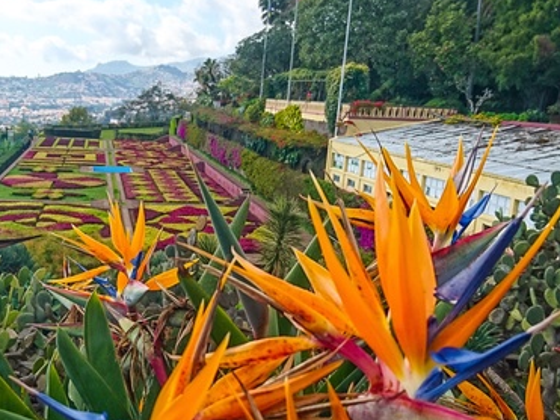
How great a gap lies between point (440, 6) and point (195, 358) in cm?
2758

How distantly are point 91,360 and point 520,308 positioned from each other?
104 inches

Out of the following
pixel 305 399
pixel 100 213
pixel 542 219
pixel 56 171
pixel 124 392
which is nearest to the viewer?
pixel 305 399

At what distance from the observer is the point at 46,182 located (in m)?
19.7

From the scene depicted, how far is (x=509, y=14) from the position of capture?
78.8 ft

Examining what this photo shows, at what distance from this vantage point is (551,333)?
2.17 m

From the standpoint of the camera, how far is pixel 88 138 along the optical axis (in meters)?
35.5

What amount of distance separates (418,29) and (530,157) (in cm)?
1863

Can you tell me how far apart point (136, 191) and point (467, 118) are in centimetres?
1026

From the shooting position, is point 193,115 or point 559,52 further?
point 193,115

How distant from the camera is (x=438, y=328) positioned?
0.51 meters

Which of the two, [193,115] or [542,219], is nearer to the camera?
[542,219]

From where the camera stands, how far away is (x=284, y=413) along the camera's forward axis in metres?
0.49

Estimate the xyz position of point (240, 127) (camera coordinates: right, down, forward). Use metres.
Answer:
(-1.58, -3.23, 23.17)

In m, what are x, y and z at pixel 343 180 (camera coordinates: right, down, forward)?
(1.49, -0.71, 14.59)

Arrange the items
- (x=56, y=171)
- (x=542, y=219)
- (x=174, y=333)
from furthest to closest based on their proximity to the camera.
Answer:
1. (x=56, y=171)
2. (x=542, y=219)
3. (x=174, y=333)

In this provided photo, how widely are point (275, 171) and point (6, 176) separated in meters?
10.7

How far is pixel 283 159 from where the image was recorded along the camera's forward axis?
18.3m

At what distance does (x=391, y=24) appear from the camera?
2693 cm

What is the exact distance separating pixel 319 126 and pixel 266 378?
22651mm

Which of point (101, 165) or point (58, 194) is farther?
point (101, 165)

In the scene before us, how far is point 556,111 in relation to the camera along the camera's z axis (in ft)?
78.6

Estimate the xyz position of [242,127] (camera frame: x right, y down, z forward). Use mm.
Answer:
(-1514, -3206, 23033)
